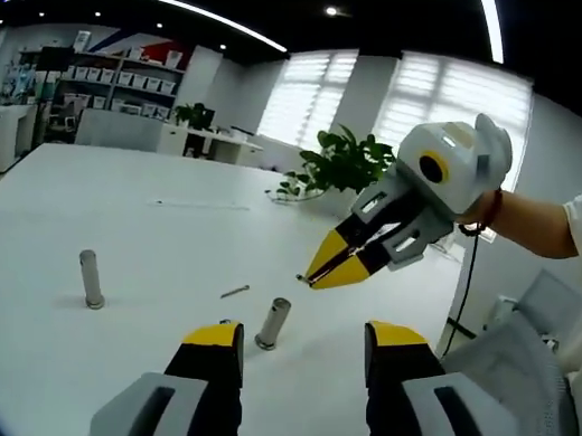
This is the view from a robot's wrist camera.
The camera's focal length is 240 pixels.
Prompt: Estimate how far from the lens the loose cotter seen at [235, 291] is. Give it in inches. Reply in plain English.
Response: The camera is 12.4 inches from the loose cotter seen at [235, 291].

Prompt: I need to know which is nearer the camera, pixel [335, 410] or pixel [339, 218]. Reply in plain English.
Response: Closer: pixel [335, 410]

Prompt: depth of pixel [262, 319]
Give it in inches. Reply in plain English.
Response: It's roughly 11.1 inches from the lens.

Prompt: Depth of pixel [390, 85] from the viewer in inches? Reply in plain English.
Response: Roughly 93.9 inches.

Prompt: Any idea how far pixel [186, 315] is from the loose cotter seen at [235, 291] in inches? Reply in plain English.
Response: Around 3.5 inches.

